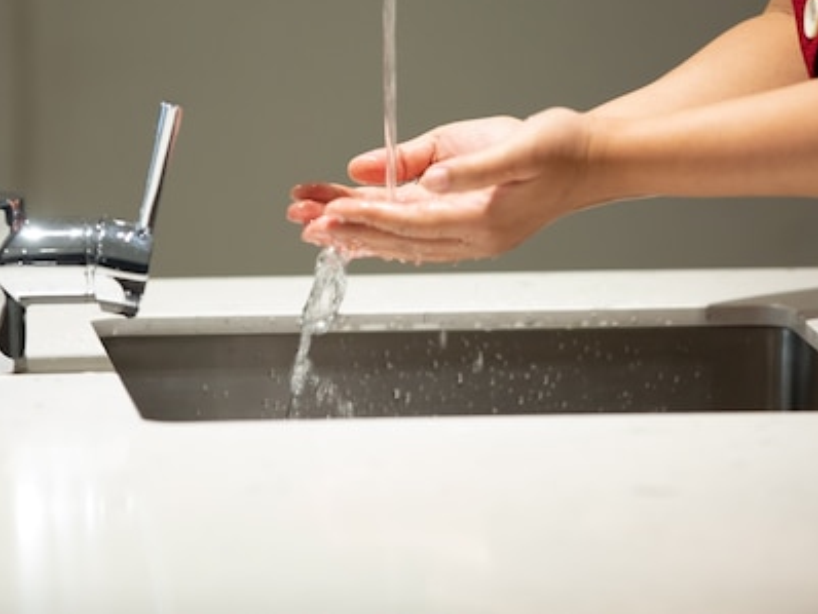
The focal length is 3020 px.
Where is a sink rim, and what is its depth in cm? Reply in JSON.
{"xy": [500, 321], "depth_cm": 175.7}
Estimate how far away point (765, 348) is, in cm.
175.8
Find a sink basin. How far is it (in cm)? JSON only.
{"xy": [467, 370], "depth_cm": 176.5}
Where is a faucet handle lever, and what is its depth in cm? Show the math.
Position in the image: (159, 163)
Edge pixels: (144, 228), (171, 103)
Apparent size = sqrt((171 - 144)^2 + (228 - 103)^2) = 128 px
True size ≈ 6.8 cm
Distance from the camera = focal length * true size / apparent size = 3020 * 6.8 / 128 = 160.4 cm
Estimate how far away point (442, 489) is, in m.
1.412
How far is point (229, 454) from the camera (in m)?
1.452
